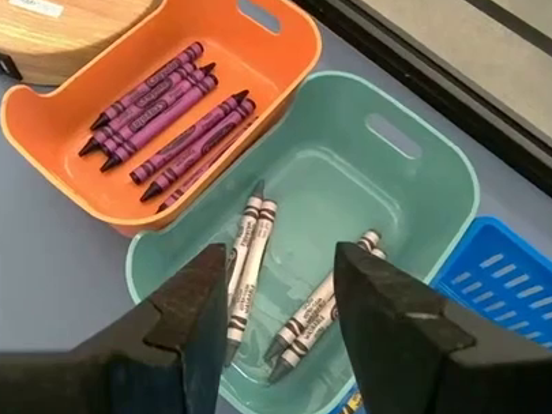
Q1. what correction lines the end effector up with the orange tray located at (255, 25)? horizontal and vertical
I need it in m. No need to be exact. Digits only. Positive means right and down.
A1. [0.00, -0.06]

Q2. Does the hand's line of travel pass the green tray located at (420, 183) at a distance of 0.048 m or less?
A2. nope

Q3. if the hand moves 0.3 m straight ahead, does it still fall short of the green tray located at (420, 183)
A3. nope

